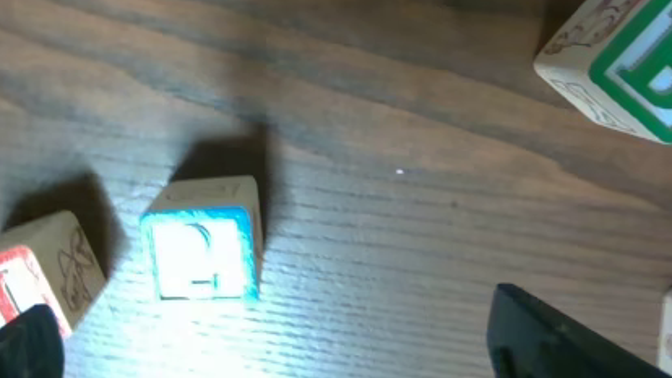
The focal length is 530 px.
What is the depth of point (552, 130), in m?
0.156
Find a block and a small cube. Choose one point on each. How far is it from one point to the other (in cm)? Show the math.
Block: pixel (650, 55), depth ≈ 12.1 cm
Small cube: pixel (198, 221), depth ≈ 13.8 cm
Difference in the image plane ≈ 11.4 cm
Depth difference = 13.8 - 12.1 = 1.7 cm
Distance = sqrt(difference in the image plane^2 + depth difference^2) = sqrt(11.4^2 + 1.7^2) = 11.5 cm
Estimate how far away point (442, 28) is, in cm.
15.2
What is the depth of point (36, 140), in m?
0.168
